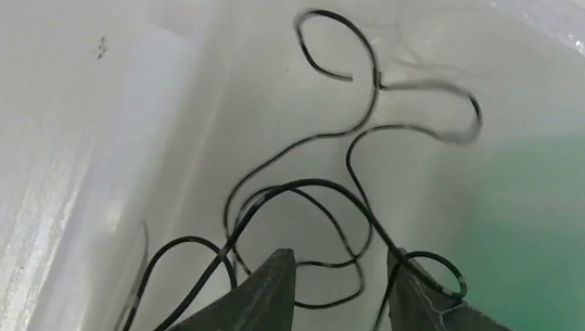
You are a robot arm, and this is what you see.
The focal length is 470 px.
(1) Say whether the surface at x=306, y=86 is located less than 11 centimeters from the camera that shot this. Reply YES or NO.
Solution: NO
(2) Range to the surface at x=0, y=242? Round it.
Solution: about 15 centimeters
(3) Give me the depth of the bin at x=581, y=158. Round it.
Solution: about 12 centimeters
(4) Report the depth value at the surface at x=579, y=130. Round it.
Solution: about 12 centimeters
